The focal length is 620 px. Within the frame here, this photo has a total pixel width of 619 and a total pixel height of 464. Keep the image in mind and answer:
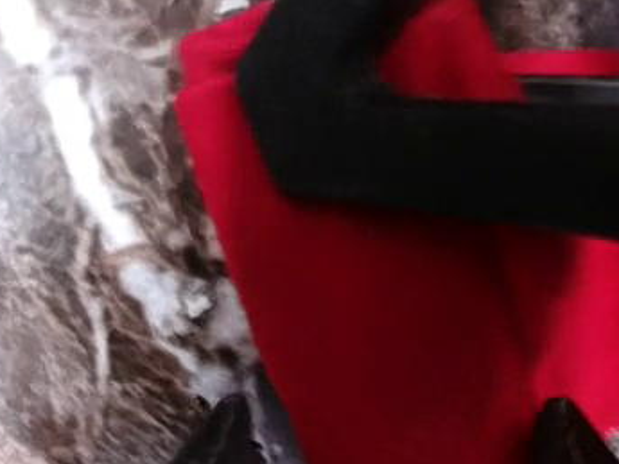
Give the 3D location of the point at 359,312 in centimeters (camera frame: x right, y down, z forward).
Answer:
(0.6, 1.0, 7.4)

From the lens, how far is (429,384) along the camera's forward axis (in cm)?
7.7

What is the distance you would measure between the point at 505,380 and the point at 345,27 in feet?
0.167

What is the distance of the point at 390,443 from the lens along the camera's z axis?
81 millimetres

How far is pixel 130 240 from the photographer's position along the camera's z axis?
3.19 inches

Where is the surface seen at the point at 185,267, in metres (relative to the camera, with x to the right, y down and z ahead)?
(-0.017, 0.005, 0.084)

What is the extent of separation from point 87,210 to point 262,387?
39mm

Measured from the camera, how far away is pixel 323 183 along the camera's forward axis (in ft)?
0.198

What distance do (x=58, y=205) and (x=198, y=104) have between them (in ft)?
0.083

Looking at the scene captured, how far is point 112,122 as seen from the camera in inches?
2.96

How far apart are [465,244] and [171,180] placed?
1.52 inches

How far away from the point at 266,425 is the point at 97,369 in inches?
1.13

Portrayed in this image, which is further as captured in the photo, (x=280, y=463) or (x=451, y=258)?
(x=280, y=463)

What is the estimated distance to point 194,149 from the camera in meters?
0.069

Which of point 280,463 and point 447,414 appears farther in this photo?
point 280,463

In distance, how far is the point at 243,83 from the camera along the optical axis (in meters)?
0.062

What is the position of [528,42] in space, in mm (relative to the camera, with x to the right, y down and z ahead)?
(33, -29, 86)

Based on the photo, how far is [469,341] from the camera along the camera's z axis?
0.248 feet

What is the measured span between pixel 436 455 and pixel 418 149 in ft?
0.162

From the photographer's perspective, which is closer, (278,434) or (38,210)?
(38,210)

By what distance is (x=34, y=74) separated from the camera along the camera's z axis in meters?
0.071
